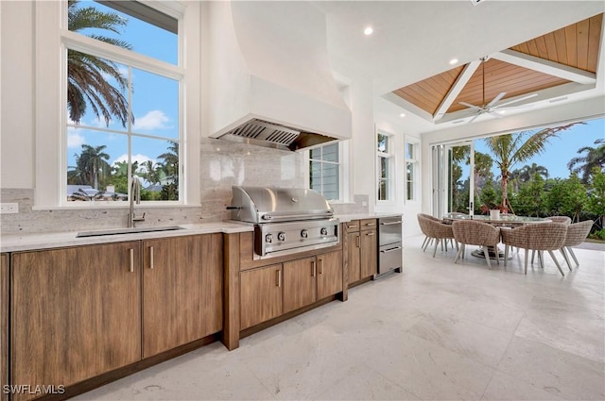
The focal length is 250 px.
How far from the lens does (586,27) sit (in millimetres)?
3514

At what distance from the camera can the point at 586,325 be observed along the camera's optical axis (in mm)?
2230

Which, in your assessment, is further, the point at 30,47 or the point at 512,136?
the point at 512,136

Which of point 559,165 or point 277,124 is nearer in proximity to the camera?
point 277,124

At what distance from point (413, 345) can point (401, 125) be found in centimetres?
601

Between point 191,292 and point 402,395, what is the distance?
5.01 ft

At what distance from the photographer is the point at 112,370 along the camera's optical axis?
1.57m

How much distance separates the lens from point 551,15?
9.32ft

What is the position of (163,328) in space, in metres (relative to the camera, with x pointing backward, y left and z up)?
(-1.73, 0.96, -0.89)

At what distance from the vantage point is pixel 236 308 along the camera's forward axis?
197 centimetres

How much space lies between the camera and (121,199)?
2152 mm

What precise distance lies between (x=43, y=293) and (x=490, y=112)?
23.8 feet

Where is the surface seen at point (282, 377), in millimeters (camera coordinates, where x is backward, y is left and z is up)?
(-1622, 132, -1151)

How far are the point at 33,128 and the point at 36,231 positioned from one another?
2.37 ft

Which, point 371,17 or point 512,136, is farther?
point 512,136

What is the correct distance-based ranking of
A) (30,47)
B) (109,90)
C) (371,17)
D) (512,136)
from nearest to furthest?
(30,47) → (109,90) → (371,17) → (512,136)

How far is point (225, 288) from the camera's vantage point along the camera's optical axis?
1985 millimetres

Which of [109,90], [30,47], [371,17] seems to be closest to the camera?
[30,47]

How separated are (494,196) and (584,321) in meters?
7.30

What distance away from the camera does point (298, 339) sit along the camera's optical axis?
81.3 inches

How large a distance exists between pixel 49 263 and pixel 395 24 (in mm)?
3818

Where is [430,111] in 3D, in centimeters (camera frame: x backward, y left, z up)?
(-639, -327, 227)

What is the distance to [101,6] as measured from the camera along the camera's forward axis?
2168 mm
